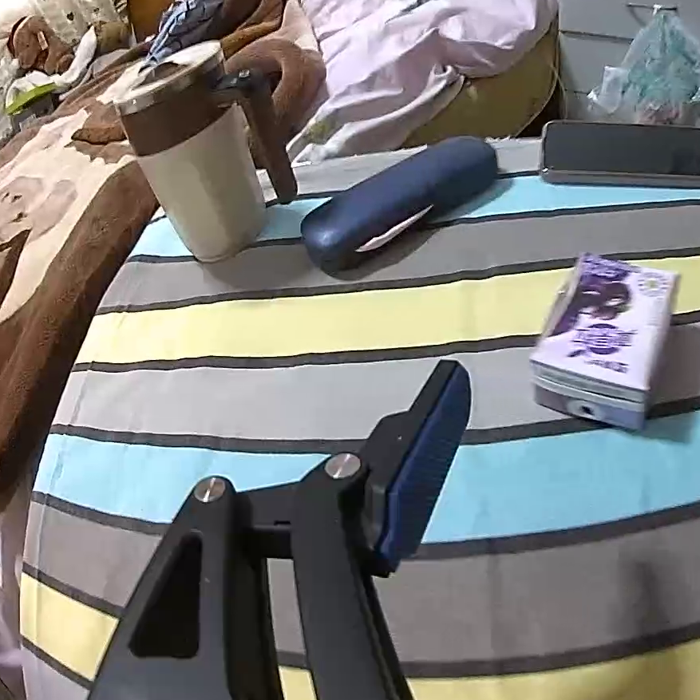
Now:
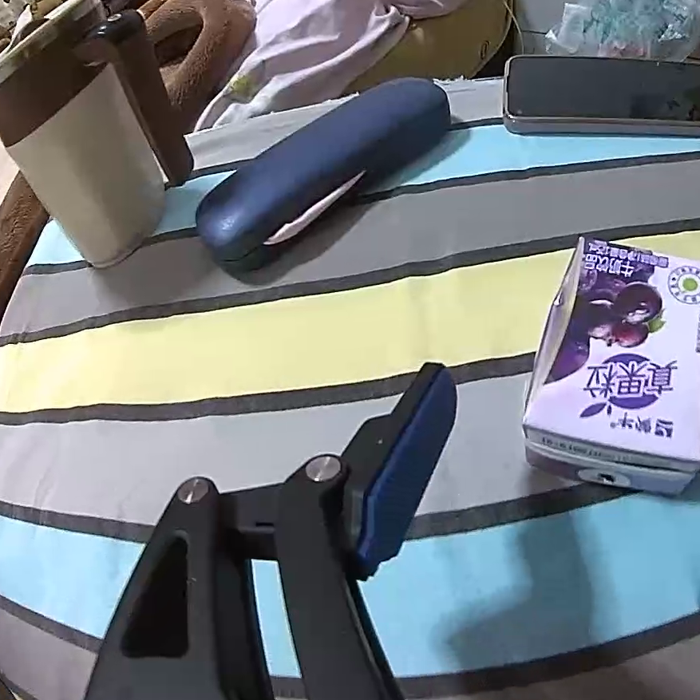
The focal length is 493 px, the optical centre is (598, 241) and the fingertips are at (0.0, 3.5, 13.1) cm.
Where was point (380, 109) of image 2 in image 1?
[444, 160]
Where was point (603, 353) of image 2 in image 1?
[588, 322]
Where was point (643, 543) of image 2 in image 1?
[609, 461]
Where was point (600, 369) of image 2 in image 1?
[584, 330]
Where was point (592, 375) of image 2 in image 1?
[579, 334]
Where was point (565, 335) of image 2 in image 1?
[565, 311]
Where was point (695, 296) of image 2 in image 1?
[655, 292]
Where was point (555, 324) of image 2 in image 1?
[559, 304]
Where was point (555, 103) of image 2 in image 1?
[581, 160]
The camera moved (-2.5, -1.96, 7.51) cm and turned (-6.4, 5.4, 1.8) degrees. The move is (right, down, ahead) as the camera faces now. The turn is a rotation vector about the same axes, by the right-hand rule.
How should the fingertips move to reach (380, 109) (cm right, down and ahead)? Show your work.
Match in image 1: (444, 160)
Lens distortion: too large to triangulate
Estimated depth ≈ 22.7 cm
Right of the camera ≈ -11.1 cm
Down from the camera ≈ -6.7 cm
From the fingertips = (right, down, depth) - fingertips = (-11.1, -6.7, 22.7) - (0.0, 3.5, 13.1) = (-11.1, -10.2, 9.6) cm
Between the fingers? no
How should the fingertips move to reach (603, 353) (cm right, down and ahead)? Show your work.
Match in image 1: (588, 322)
Lens distortion: small
Corrected for the turn = (588, 322) rotated by (6.4, -5.4, -1.8) degrees = (543, 268)
Parallax in y = 268 - 353 = -85 px
Pixels from centre = 268 - 241 = 27 px
Depth = (focal length × move down - pixels from centre × move ahead) / parallax = (493 × (-1.96) - 27 × 7.51) / (-85) = (-966.28 - 202.77) / (-85) = -1169.05 / (-85) = 13.8 cm
Right of the camera = (x - centre x) × depth / focal length = (603 - 598) × 13.8 / 493 = 0.1 cm
Down from the camera = (y - centre y) × depth / focal length = (353 - 241) × 13.8 / 493 = 3.1 cm
From the fingertips = (right, down, depth) - fingertips = (0.1, 3.1, 13.8) - (0.0, 3.5, 13.1) = (0.1, -0.4, 0.7) cm
Between the fingers? maybe
